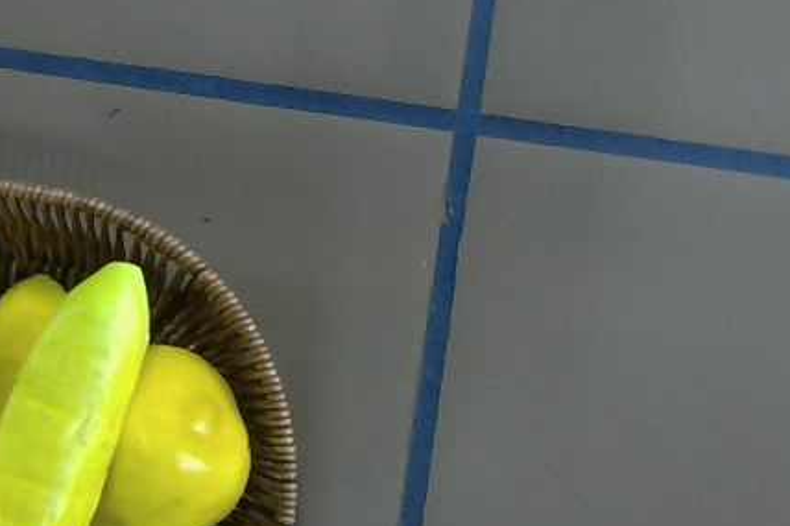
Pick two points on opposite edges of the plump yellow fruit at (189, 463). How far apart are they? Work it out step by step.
Actual size ≈ 5.1 cm
Edge pixels: (119, 441), (246, 481)
Size in the image = √((246 - 119)² + (481 - 441)²) = 133 px
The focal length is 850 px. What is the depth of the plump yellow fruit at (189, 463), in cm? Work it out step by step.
Depth = focal length · actual size / size in the image = 850 · 5.1 / 133 = 32.6 cm
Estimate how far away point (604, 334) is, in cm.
37.3
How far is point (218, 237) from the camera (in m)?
0.381
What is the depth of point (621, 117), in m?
0.379
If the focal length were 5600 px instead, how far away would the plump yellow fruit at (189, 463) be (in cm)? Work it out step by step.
Depth = focal length · actual size / size in the image = 5600 · 5.1 / 133 = 214.7 cm
